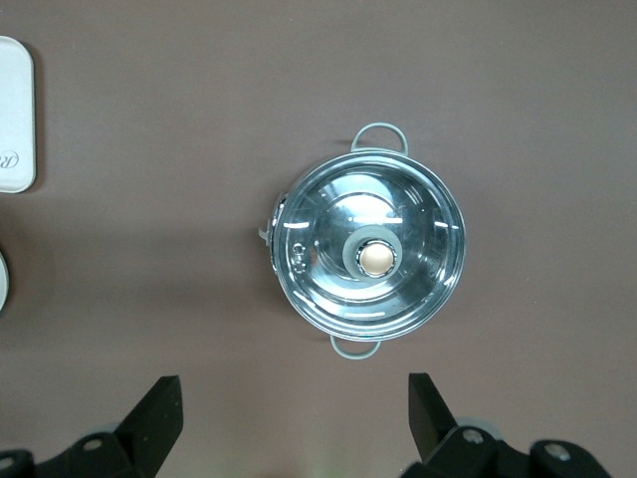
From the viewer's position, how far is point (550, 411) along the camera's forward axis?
664 mm

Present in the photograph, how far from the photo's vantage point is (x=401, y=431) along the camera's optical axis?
26.10 inches

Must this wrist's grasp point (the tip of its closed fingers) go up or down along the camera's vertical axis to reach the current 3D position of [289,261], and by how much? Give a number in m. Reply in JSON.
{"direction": "up", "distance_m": 0.033}

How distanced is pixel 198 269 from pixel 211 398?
223 millimetres

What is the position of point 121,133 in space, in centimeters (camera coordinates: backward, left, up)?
(-57.6, 30.0, 16.1)

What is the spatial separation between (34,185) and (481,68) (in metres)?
0.70

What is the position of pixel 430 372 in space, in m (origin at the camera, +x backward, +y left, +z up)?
(-0.647, -0.185, -0.223)

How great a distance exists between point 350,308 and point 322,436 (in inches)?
10.93

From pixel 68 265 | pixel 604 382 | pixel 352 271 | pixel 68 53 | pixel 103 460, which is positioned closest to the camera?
pixel 103 460

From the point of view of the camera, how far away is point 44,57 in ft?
1.83

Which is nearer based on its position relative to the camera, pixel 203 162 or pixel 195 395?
pixel 203 162

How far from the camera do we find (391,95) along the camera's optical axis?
1.893ft

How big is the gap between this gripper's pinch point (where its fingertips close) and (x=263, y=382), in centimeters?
51.8

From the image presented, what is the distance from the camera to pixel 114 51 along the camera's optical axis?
55.8 centimetres

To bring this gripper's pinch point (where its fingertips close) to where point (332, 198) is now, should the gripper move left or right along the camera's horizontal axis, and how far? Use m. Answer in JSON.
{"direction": "right", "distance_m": 0.028}

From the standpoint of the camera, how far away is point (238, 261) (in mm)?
611

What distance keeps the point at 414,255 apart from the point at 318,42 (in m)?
0.34

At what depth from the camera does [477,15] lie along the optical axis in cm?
56.3

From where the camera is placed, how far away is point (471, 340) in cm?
64.0

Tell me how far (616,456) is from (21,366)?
1034mm

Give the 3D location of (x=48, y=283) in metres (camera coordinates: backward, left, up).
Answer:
(-0.608, 0.435, -0.068)

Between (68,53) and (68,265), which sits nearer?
(68,53)

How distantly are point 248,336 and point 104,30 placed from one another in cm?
50.7

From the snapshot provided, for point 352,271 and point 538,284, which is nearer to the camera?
point 352,271

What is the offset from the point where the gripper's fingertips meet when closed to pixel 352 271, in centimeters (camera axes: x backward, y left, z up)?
(-28.7, -4.8, 2.4)

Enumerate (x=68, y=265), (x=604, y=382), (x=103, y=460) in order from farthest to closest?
1. (x=604, y=382)
2. (x=68, y=265)
3. (x=103, y=460)

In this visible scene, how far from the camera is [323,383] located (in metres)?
0.65
